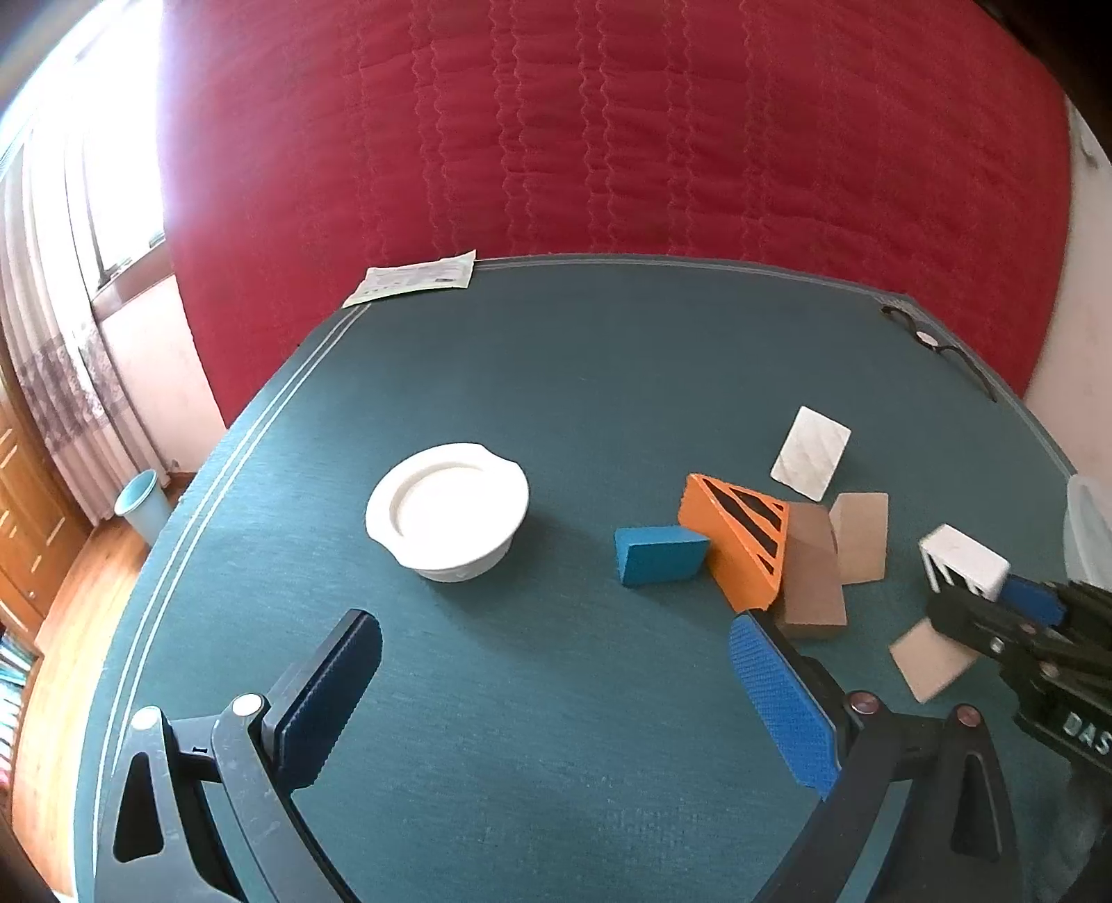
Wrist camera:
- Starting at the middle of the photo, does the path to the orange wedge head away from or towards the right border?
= towards
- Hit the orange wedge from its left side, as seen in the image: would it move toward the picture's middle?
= no
